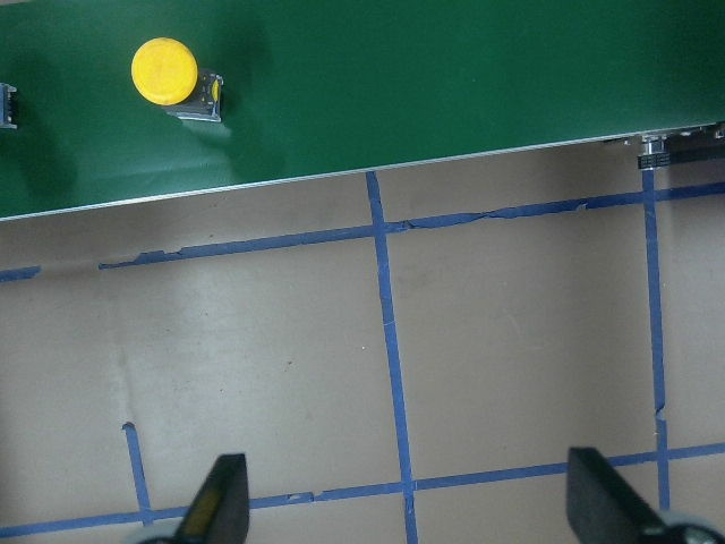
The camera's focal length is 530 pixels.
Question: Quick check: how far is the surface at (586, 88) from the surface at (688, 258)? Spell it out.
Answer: One hundred ninety-six millimetres.

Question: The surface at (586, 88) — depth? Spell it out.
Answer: Three hundred seventy-seven millimetres.

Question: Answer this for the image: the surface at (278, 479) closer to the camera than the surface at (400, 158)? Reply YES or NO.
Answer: NO.

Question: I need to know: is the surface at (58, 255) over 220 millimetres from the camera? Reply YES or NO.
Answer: YES.

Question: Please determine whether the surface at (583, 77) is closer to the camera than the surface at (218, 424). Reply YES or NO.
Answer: YES.

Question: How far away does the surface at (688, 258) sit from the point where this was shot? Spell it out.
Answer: Four hundred sixty-five millimetres.

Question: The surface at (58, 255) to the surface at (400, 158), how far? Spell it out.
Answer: Three hundred thirteen millimetres.

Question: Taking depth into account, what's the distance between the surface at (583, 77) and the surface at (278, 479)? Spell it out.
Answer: Four hundred twenty-two millimetres.

